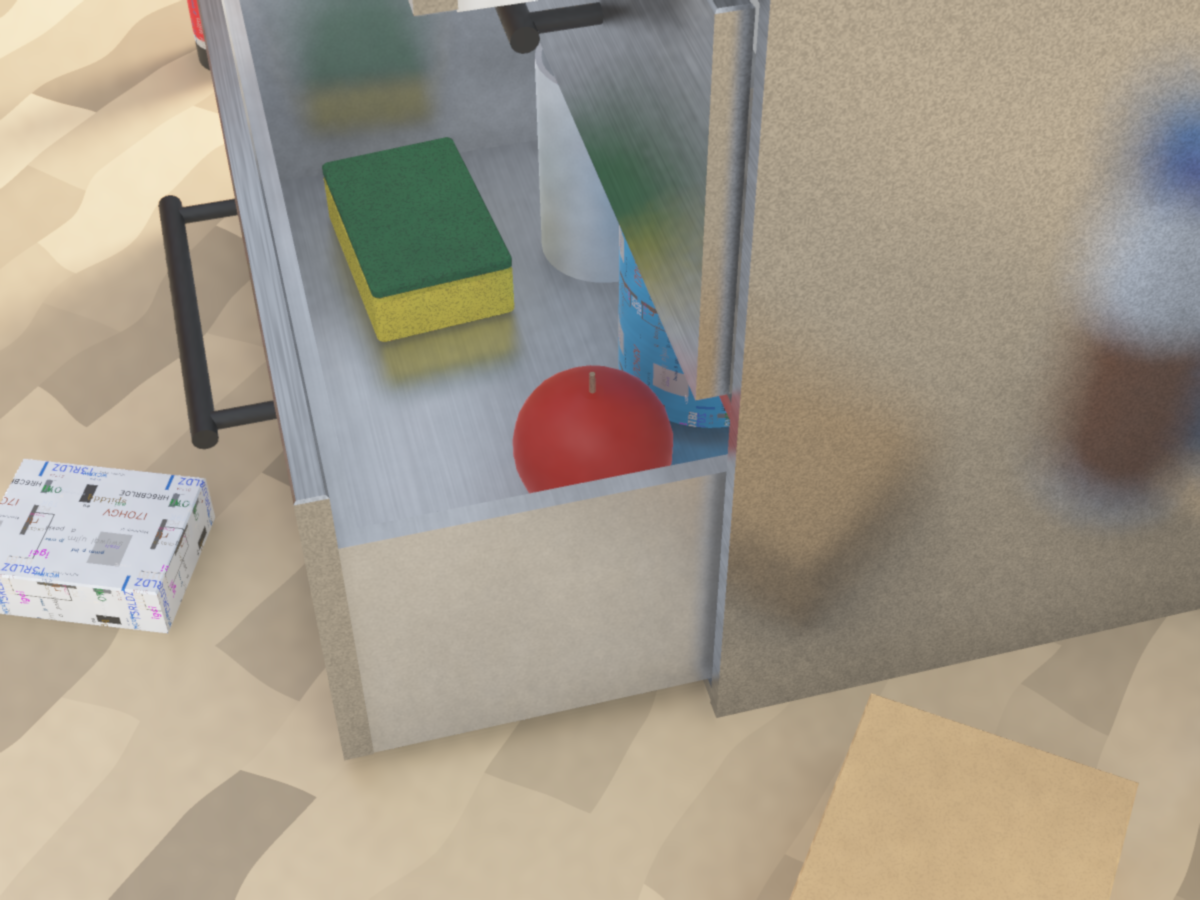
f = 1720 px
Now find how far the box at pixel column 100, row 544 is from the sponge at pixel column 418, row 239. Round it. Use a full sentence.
The straight-line distance between the sponge at pixel column 418, row 239 and the box at pixel column 100, row 544 is 0.22m.
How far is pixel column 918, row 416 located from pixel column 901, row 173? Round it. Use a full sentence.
Measured point to point, pixel column 918, row 416 and pixel column 901, row 173 are 0.11m apart.
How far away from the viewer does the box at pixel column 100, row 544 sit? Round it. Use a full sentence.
The box at pixel column 100, row 544 lies at roughly 0.74m from the camera.
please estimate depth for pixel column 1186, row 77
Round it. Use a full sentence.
Pixel column 1186, row 77 lies at roughly 0.53m from the camera.
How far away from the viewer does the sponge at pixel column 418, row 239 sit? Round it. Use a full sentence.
The sponge at pixel column 418, row 239 is at a depth of 0.85m.
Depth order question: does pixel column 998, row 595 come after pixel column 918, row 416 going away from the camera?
Yes.
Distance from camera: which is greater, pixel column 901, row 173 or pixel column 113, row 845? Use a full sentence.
Of pixel column 901, row 173 and pixel column 113, row 845, the one farther from the camera is pixel column 113, row 845.
